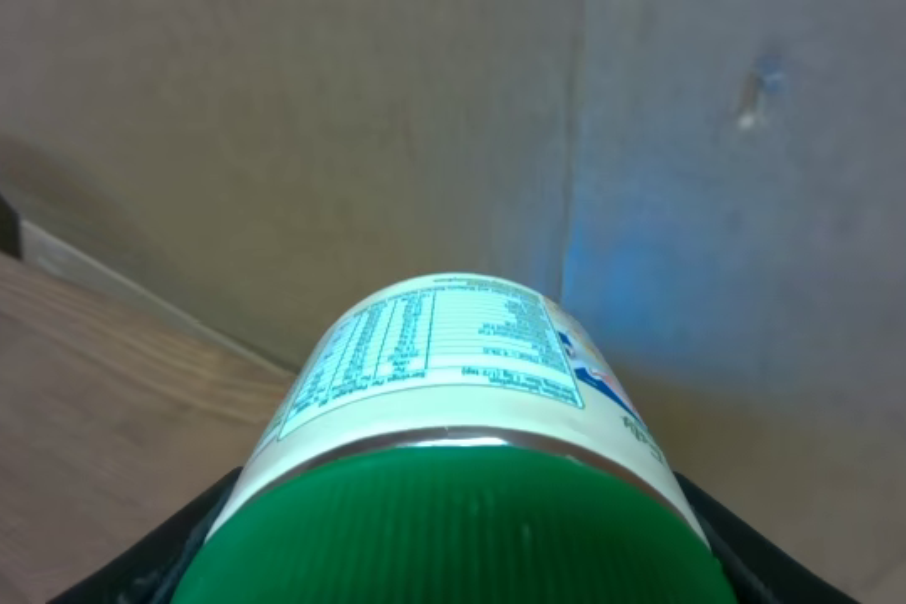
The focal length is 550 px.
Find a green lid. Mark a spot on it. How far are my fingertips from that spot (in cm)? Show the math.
Where the fingertips would meet: at (468, 499), depth ≈ 9.5 cm
Green lid: at (413, 522), depth ≈ 5.3 cm
Ahead = object depth − fingertip depth = 5.3 − 9.5 = -4.2 cm
Right of the fingertips ≈ -0.5 cm
Down from the fingertips ≈ -1.3 cm
Distance = √(ahead² + right² + down²) = √((-4.2)² + (-0.5)² + (-1.3)²) = 4.4 cm
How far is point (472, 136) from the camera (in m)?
0.18
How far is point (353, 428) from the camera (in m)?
0.07
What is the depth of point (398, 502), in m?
0.06
